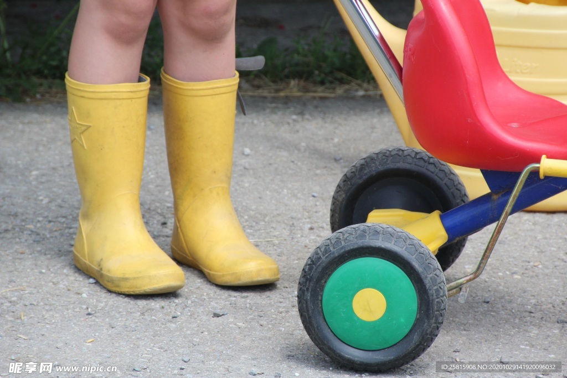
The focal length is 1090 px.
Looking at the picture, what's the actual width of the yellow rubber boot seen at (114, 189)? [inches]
My estimate is 2.9 in.
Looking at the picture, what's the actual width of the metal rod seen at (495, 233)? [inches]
My estimate is 0.3 in.
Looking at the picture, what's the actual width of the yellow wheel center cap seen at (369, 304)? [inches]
My estimate is 1.4 in.
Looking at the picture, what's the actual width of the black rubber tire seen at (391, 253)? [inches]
My estimate is 6.1 in.
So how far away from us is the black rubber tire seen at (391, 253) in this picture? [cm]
Approximately 112.3 cm.
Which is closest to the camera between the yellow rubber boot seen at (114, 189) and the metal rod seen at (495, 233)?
The closer one is the metal rod.
